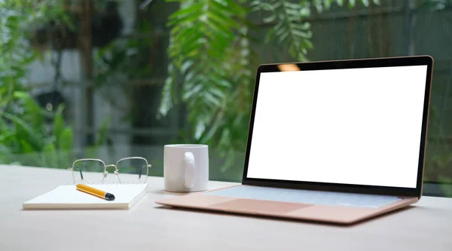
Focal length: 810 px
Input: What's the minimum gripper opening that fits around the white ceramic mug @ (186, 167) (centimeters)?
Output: 7.4 centimeters.
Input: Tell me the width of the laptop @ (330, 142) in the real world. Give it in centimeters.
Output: 25.4 centimeters.
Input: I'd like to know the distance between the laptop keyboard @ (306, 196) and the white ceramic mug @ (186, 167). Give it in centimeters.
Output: 20.4 centimeters.
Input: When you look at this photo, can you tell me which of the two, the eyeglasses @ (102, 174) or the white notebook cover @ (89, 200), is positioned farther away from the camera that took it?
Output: The eyeglasses.
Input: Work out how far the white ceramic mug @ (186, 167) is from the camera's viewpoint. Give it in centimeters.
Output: 126.6 centimeters.
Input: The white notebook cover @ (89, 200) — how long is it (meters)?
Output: 0.181 meters.
